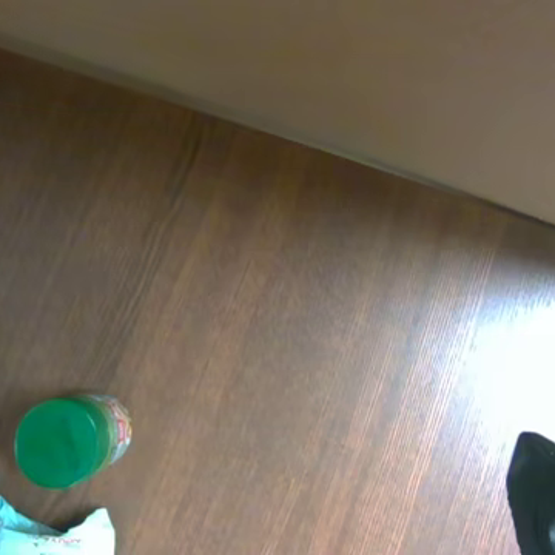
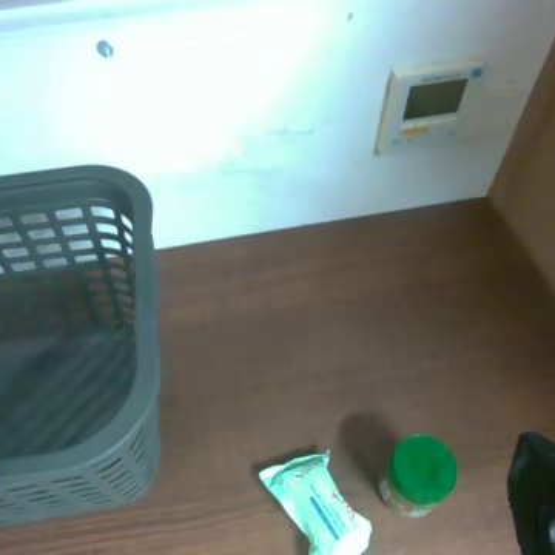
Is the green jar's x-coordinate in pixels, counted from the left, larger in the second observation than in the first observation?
yes

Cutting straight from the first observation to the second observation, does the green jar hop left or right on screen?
right

